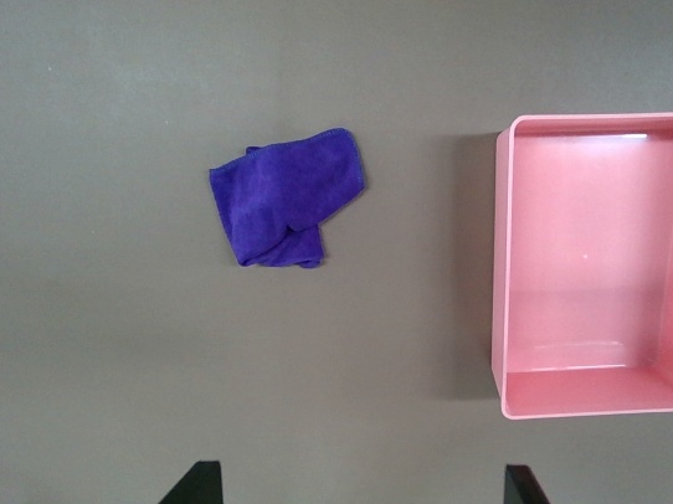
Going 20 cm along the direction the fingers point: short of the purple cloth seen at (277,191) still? Yes.
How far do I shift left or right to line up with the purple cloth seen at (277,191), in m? Left 0.119 m.
